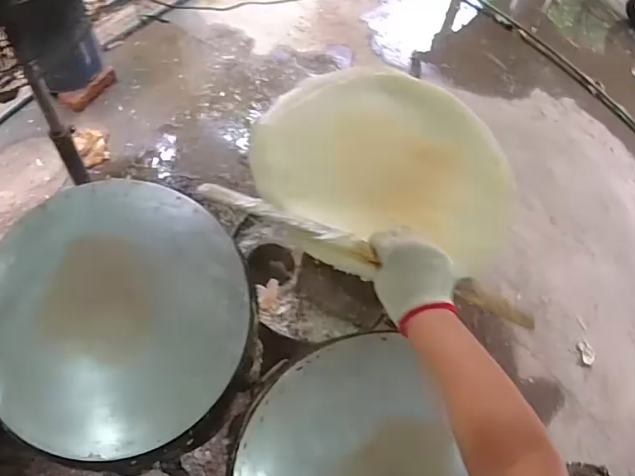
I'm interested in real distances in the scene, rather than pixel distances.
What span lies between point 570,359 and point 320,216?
52.88 inches

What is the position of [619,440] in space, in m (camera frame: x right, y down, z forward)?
(1.116, 0.665, 1.489)

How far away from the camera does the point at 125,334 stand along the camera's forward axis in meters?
0.597

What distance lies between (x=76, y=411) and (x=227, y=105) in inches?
61.48

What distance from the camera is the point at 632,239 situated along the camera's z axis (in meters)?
1.906

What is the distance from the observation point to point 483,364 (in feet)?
1.388

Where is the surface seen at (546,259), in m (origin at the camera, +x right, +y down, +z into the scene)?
(0.856, 0.052, 1.765)

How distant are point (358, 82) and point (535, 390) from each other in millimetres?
1173

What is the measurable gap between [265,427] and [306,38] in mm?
1987

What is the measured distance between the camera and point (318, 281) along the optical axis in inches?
38.00

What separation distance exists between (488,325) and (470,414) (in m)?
1.256

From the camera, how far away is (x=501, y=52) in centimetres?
235.9

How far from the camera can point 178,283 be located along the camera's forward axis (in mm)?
633

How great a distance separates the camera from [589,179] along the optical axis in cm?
197.4

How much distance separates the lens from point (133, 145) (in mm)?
1770

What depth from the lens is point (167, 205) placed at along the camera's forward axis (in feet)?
2.274

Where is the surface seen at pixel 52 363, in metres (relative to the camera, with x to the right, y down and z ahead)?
(-0.338, 0.153, 0.571)
